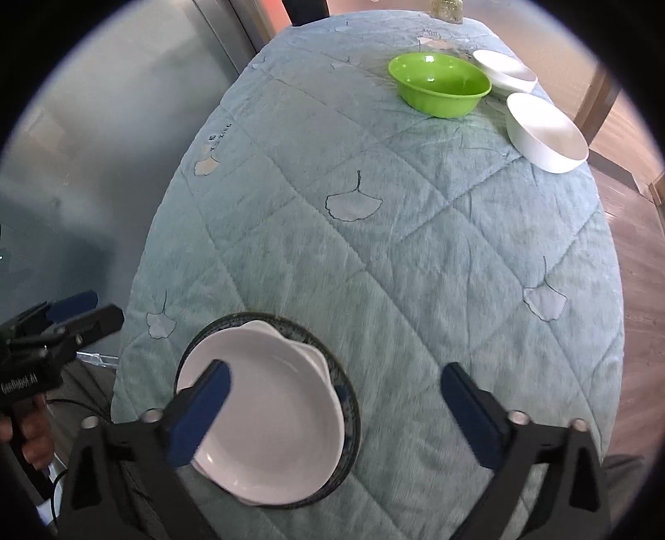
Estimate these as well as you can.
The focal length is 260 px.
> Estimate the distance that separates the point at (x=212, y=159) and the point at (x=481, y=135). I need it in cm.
33.9
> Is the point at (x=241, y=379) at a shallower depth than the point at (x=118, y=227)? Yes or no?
Yes
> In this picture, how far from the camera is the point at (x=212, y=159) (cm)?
29.0
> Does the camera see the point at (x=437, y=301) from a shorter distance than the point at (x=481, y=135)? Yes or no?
Yes
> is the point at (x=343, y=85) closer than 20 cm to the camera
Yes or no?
No
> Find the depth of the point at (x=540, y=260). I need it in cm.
16.7
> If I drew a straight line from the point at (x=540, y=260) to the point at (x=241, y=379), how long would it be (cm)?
26.9
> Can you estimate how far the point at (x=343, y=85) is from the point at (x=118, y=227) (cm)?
75.9
